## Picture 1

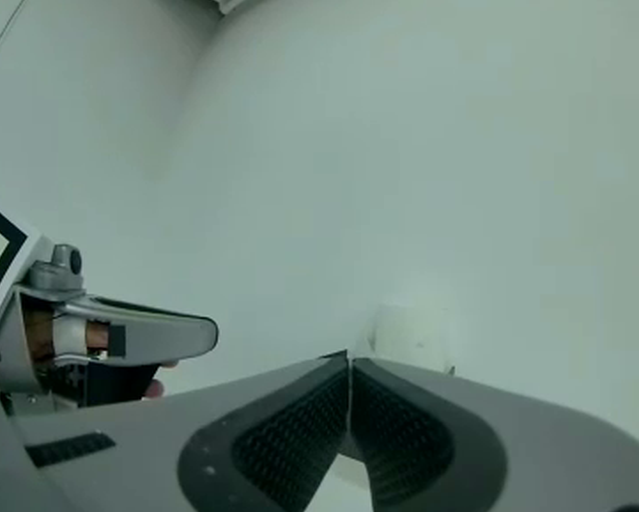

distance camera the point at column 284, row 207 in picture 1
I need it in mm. 581 mm
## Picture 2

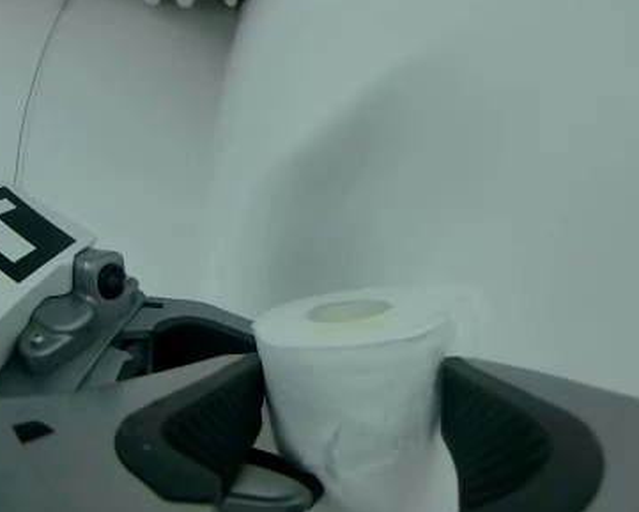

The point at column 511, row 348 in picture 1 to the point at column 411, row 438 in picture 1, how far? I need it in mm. 324 mm
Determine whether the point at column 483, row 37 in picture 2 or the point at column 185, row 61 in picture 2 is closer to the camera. The point at column 483, row 37 in picture 2
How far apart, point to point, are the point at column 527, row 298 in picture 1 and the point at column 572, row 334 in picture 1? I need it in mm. 77 mm
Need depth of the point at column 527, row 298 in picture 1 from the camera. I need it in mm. 295 mm
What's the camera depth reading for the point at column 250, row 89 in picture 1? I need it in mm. 781 mm
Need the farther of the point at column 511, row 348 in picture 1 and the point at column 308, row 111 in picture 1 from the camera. The point at column 308, row 111 in picture 1
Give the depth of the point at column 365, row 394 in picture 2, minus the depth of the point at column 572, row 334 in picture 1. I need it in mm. -178 mm
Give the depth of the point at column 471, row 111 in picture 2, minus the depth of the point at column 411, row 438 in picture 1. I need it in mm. 48 mm
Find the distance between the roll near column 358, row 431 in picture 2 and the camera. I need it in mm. 78 mm
